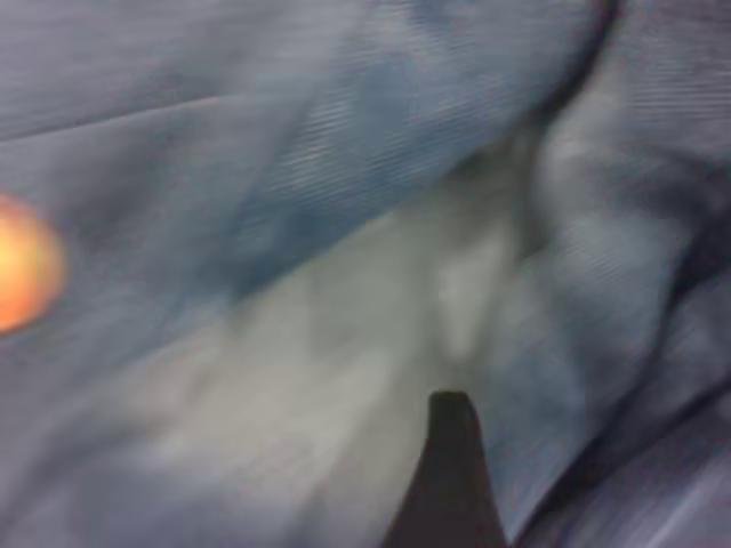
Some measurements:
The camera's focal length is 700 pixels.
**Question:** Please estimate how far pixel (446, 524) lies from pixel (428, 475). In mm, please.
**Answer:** 13 millimeters

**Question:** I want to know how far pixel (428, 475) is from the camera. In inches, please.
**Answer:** 3.8 inches

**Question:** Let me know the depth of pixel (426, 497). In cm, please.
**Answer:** 9.2 centimeters

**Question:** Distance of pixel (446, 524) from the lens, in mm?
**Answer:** 85 millimeters

